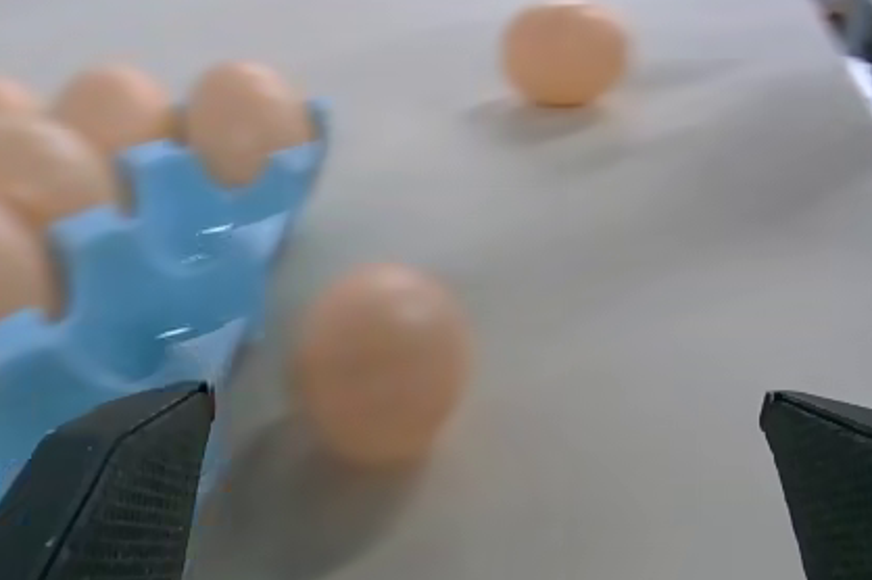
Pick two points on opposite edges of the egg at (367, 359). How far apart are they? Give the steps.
True size ~ 3.8 cm
Edges: (299, 337), (461, 391)
Size in the image = sqrt((461 - 299)**2 + (391 - 337)**2) = 171 px
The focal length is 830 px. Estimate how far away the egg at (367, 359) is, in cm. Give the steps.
Depth = focal length * true size / size in the image = 830 * 3.8 / 171 = 18.4 cm
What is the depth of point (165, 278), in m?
0.219
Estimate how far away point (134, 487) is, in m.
0.076
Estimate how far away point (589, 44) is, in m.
0.322
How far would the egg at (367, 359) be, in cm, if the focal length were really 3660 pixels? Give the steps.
Depth = focal length * true size / size in the image = 3660 * 3.8 / 171 = 81.3 cm
